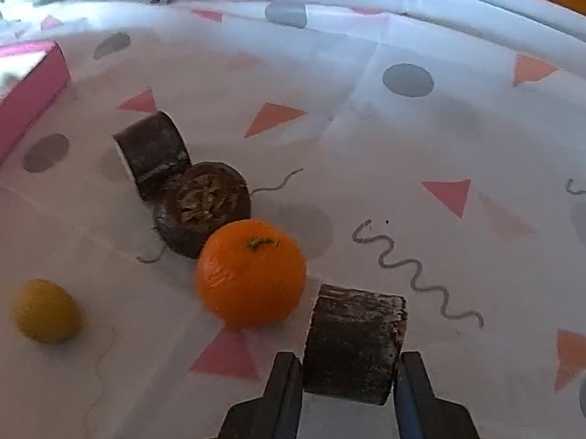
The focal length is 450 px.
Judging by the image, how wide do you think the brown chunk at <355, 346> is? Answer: 1.0 inches
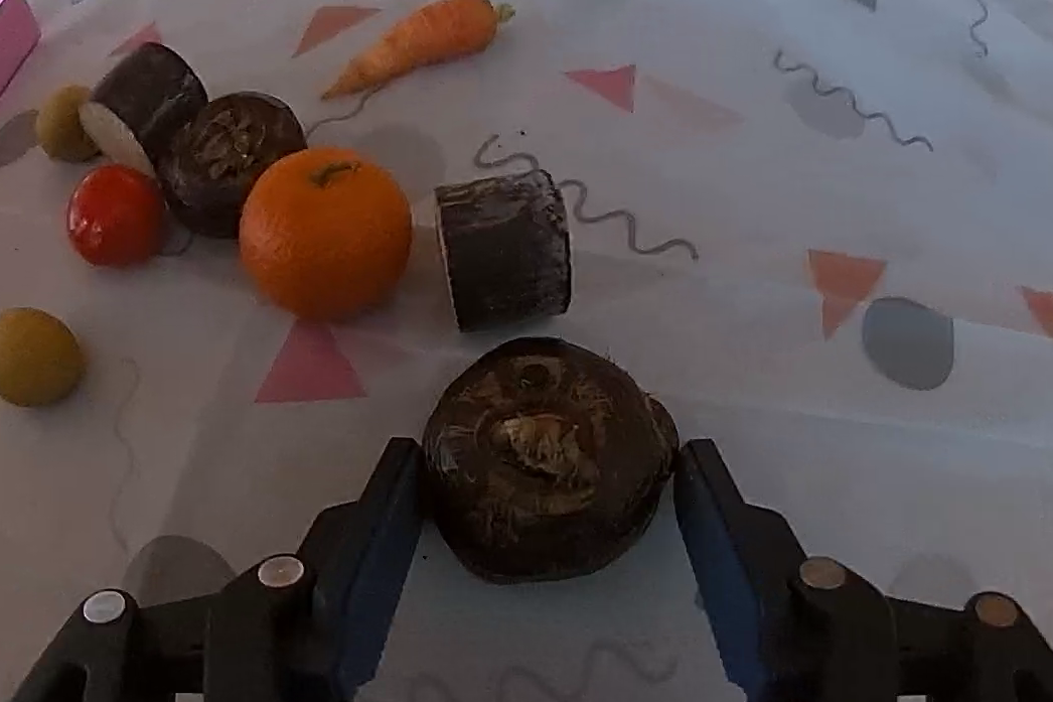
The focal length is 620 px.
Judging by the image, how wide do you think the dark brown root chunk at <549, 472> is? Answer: 1.8 inches
